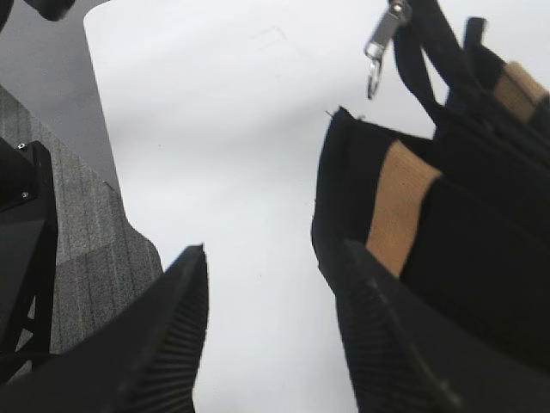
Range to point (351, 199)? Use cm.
25.2 centimetres

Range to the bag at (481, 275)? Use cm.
20.5 centimetres

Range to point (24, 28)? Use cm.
67.7 centimetres

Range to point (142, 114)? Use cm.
52.2 centimetres

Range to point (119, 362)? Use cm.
6.7 centimetres

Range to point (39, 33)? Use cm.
69.2 centimetres

